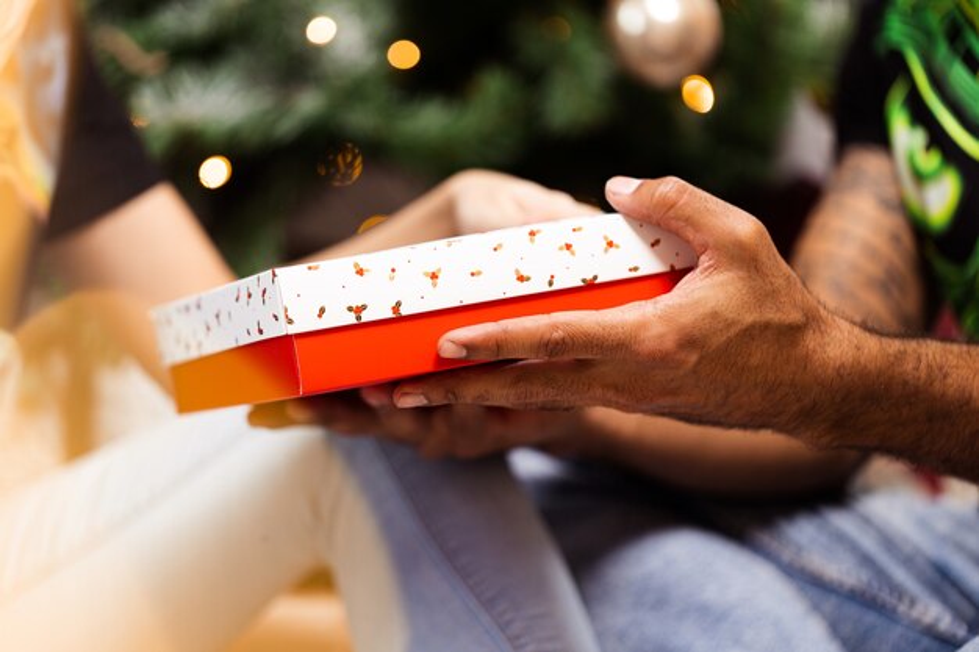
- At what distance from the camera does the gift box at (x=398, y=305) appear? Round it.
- 62 cm
